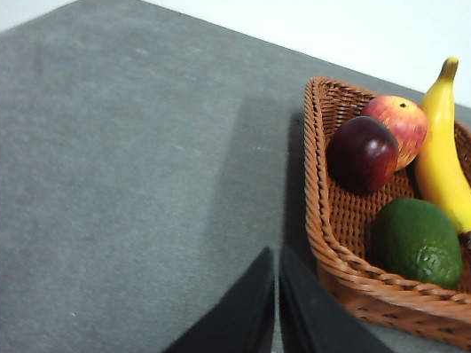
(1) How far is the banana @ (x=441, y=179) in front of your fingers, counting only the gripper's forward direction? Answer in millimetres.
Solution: 235
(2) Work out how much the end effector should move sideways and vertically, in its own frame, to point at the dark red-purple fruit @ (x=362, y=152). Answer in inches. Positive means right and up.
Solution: (2.8, -1.6)
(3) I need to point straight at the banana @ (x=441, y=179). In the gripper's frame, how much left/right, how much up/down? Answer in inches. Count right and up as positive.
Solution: (5.9, -2.9)
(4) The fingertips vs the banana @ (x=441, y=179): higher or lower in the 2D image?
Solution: lower
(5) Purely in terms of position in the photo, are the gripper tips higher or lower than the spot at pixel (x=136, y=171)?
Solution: lower
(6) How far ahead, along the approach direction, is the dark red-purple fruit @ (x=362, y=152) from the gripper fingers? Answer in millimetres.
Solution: 217
